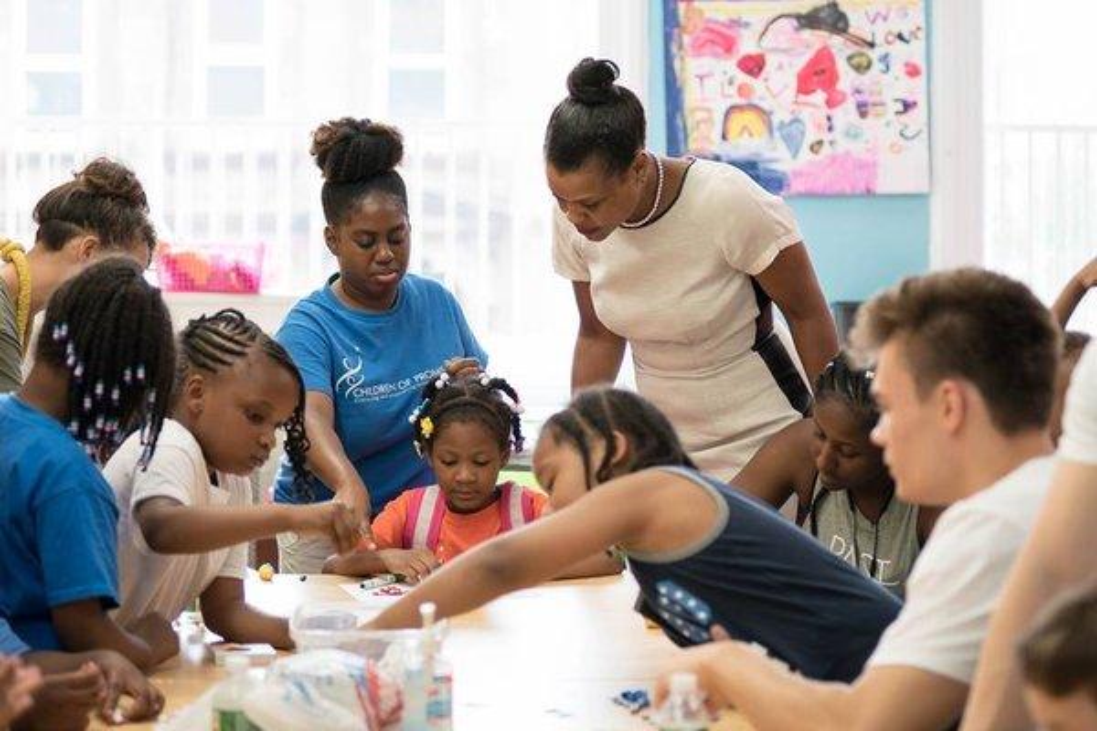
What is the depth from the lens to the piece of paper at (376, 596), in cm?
322.3
